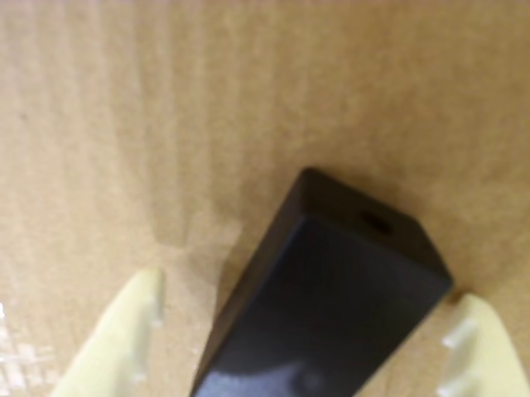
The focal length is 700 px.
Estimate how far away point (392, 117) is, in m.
0.105
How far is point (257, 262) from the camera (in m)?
0.111
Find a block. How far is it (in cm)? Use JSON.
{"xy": [344, 275], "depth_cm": 10.0}
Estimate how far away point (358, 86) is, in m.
0.104
